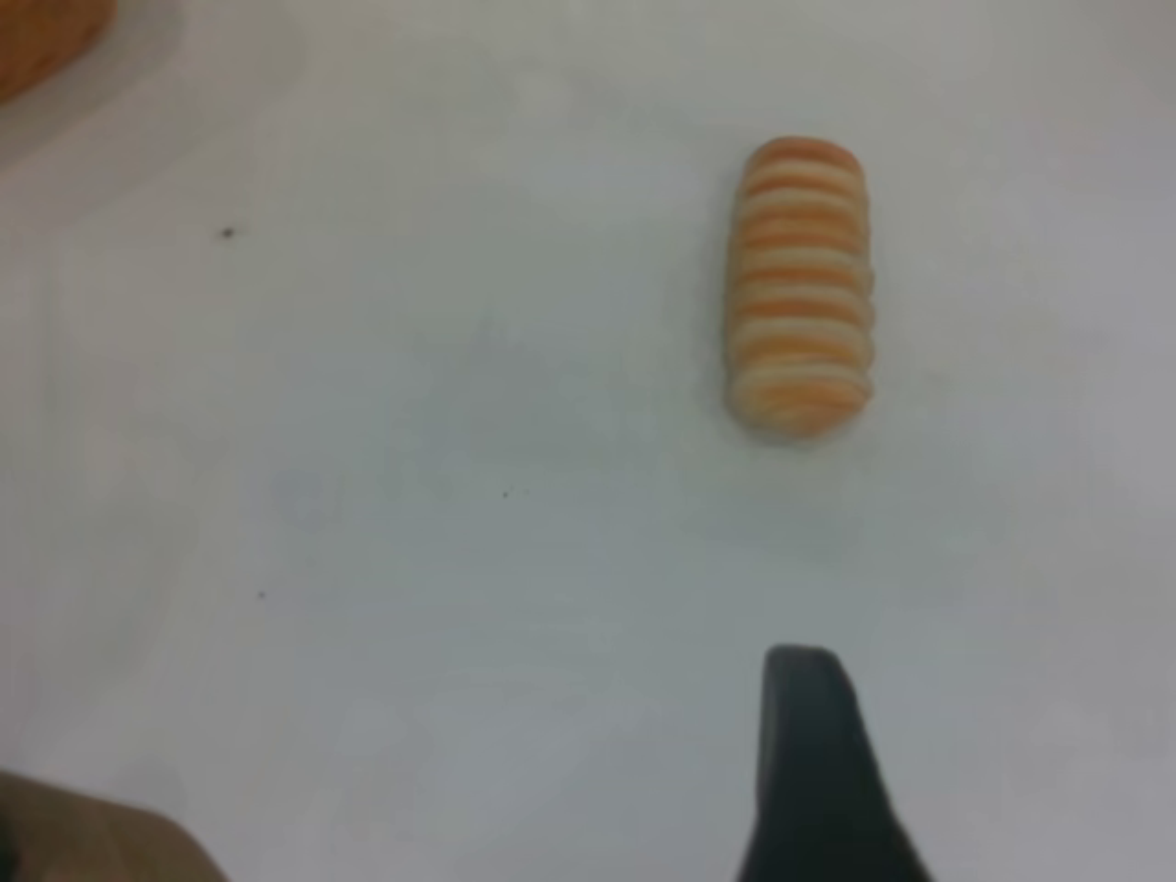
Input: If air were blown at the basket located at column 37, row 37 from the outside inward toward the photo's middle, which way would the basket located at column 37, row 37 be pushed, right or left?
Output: Right.
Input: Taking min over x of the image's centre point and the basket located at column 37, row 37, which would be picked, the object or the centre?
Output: The object.
